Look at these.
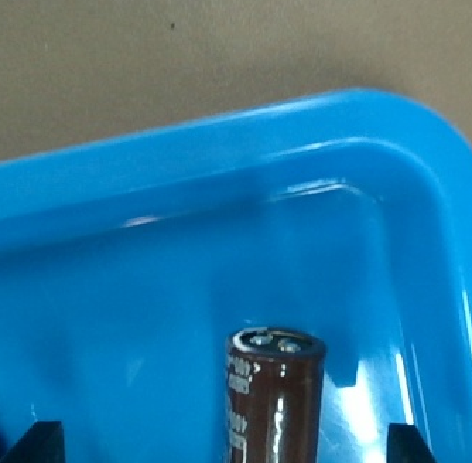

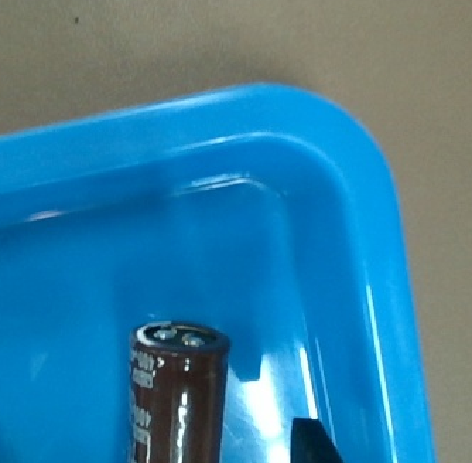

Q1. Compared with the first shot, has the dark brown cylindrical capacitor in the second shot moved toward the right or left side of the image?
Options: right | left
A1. left

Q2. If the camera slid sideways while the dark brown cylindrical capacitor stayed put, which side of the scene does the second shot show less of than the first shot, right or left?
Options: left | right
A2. left

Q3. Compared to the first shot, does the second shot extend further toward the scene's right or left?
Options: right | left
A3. right

